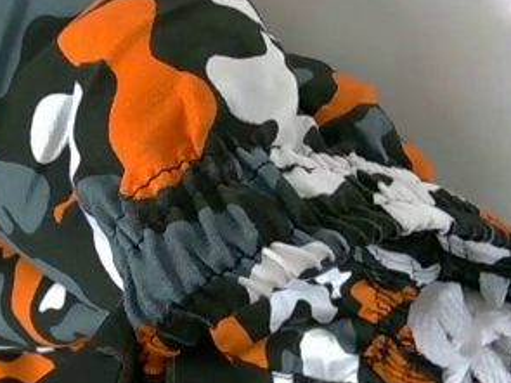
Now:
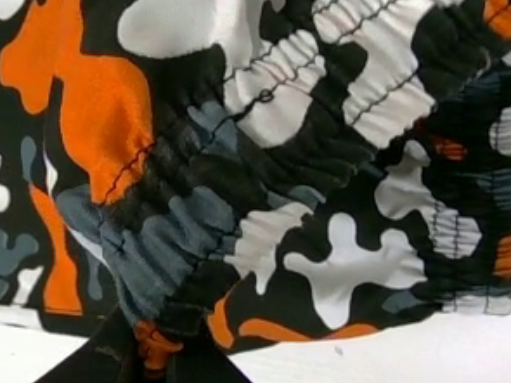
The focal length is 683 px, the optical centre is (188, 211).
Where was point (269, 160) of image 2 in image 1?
moved
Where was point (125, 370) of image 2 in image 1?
on the gripper
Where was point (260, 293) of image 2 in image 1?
out of view
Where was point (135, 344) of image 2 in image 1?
on the gripper
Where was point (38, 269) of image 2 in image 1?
out of view
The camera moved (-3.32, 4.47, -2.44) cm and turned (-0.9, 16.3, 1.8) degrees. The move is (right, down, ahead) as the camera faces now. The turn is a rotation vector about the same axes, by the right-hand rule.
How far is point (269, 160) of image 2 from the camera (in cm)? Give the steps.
Match in image 1: it moved, so can't triangulate
Estimated depth: about 12.0 cm
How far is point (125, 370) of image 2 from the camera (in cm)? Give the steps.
Match in image 1: it moves with the camera, so can't triangulate
Estimated depth: about 9.8 cm
